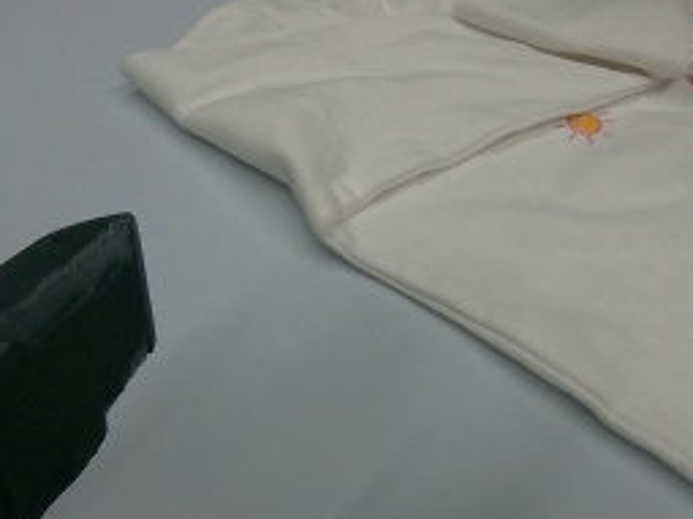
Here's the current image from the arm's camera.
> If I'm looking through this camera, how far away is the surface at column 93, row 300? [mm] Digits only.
75
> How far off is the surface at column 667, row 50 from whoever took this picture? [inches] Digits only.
10.6
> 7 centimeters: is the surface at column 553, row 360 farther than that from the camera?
yes
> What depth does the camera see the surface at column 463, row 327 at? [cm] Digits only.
17.0
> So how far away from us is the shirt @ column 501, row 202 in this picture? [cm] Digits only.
20.4
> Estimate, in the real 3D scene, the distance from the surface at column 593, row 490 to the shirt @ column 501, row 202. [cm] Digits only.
10.1
